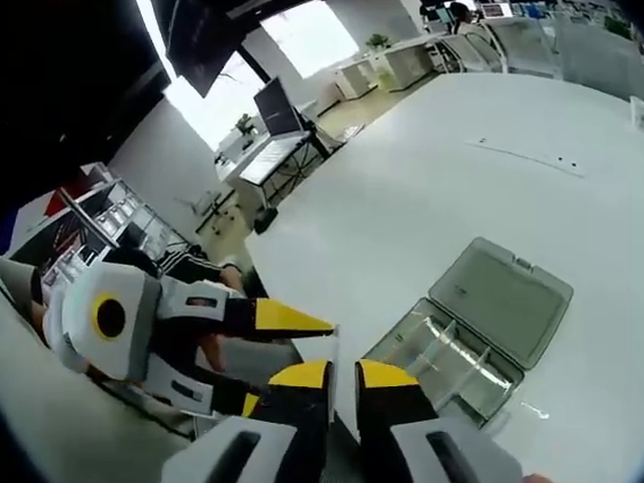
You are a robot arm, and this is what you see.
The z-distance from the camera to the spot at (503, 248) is 0.251 meters.
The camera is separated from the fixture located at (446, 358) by 0.240 meters.
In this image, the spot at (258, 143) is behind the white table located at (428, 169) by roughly 1.717 meters.
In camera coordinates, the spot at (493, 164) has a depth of 0.378 meters.
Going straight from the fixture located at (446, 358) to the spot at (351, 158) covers 0.641 meters.
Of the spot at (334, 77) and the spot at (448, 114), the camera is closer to the spot at (448, 114).
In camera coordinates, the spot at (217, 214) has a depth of 3.908 meters.
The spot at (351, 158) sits 0.730 meters from the camera.
